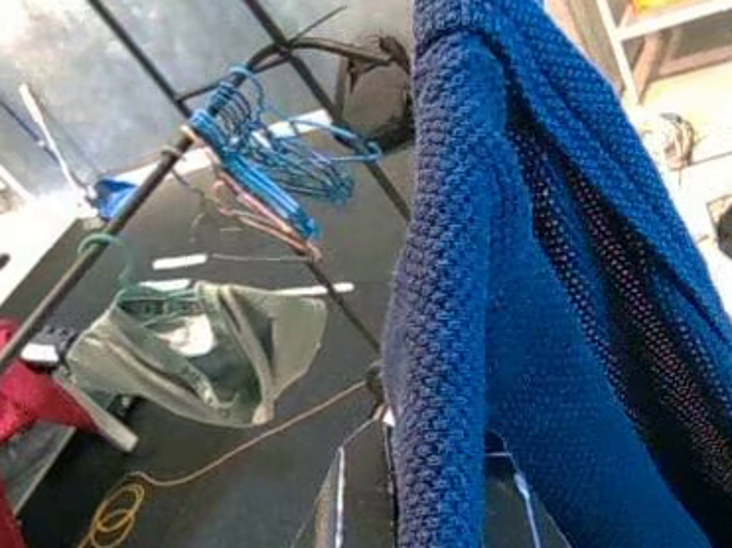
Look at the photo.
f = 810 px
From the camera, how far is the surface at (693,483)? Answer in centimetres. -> approx. 10.6 cm
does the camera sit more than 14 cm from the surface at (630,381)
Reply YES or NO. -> NO
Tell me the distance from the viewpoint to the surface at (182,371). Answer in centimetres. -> approx. 94.9 cm
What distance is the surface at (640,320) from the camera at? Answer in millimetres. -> approx. 103 mm
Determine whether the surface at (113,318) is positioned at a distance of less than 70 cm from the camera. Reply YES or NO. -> NO
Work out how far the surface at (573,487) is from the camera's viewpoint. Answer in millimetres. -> approx. 97 mm
